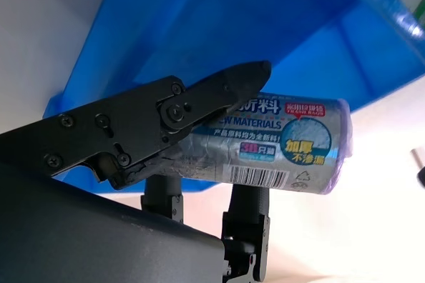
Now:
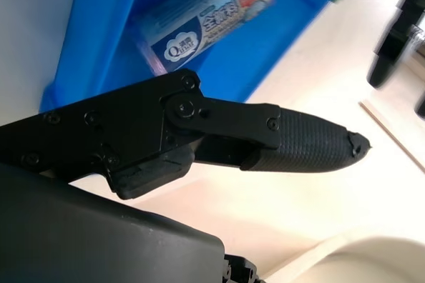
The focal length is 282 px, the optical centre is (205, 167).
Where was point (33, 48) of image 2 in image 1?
[44, 59]
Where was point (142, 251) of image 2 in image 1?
on the gripper
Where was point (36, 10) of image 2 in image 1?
[50, 24]
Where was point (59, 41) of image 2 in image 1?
[74, 56]
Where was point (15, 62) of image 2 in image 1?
[22, 69]
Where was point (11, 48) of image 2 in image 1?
[19, 56]
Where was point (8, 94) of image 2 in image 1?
[12, 96]
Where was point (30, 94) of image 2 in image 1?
[37, 99]
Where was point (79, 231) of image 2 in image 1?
on the gripper
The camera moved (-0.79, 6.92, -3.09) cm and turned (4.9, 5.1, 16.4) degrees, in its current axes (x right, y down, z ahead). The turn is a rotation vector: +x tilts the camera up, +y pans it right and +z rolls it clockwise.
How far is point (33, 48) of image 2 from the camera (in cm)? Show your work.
Match in image 1: (44, 59)
Lens distortion: small
Corrected for the turn = (44, 59) rotated by (-4.9, -5.1, -16.4) degrees = (-9, 135)
Parallax in y = 135 - 48 = 87 px
Pixels from centre = 135 - 167 = -32 px
Depth = (focal length × move down - pixels from centre × move ahead) / parallax = (282 × 6.92 - (-32) × (-3.09)) / 87 = (1951.44 - 98.88) / 87 = 1852.56 / 87 = 21.3 cm
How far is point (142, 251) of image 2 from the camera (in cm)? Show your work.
Match in image 1: it moves with the camera, so can't triangulate
Depth by eye ≈ 7.1 cm
